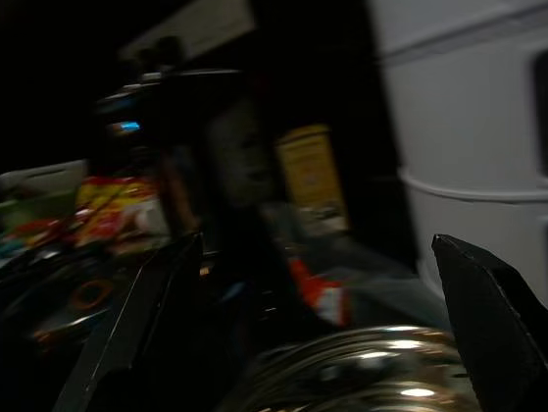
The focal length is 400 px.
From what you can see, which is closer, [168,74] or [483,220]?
[483,220]

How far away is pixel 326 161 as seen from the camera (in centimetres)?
51.1

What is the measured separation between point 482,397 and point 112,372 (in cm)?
7.3

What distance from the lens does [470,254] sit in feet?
0.30

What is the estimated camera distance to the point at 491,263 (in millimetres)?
85

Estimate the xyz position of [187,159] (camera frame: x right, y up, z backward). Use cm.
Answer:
(-9.8, 5.4, -45.4)

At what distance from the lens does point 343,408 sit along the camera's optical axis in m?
0.23

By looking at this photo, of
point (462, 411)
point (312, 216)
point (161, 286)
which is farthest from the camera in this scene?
point (312, 216)

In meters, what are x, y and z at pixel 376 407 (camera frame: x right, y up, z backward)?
(0.057, -0.112, -0.224)

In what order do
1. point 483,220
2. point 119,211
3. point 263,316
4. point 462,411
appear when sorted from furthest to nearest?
point 119,211 → point 263,316 → point 483,220 → point 462,411

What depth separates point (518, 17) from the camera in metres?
0.20

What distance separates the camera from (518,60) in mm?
209

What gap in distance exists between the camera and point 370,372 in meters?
0.23

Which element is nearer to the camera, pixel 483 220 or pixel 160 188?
pixel 483 220

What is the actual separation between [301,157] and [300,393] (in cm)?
32.8

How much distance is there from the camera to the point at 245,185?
48.5cm

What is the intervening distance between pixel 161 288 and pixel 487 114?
0.22 m

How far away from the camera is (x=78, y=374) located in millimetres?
66

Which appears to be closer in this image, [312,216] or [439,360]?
[439,360]

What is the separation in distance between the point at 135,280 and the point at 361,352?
191 mm

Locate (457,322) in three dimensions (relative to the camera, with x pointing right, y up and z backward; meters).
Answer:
(0.044, -0.028, -0.095)

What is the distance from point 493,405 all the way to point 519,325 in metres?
0.02

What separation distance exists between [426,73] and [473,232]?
0.369ft
